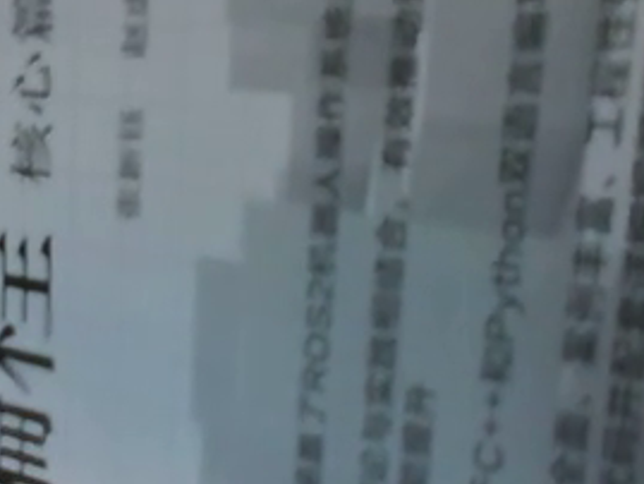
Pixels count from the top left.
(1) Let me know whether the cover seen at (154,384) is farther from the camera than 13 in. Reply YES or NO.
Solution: NO
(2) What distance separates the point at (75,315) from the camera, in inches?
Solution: 5.7 in
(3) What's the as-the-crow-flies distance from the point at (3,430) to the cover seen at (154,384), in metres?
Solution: 0.024 m
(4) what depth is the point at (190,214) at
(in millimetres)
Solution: 134 mm
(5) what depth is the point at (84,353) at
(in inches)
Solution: 5.7 in
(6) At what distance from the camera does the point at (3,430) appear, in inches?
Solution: 6.1 in
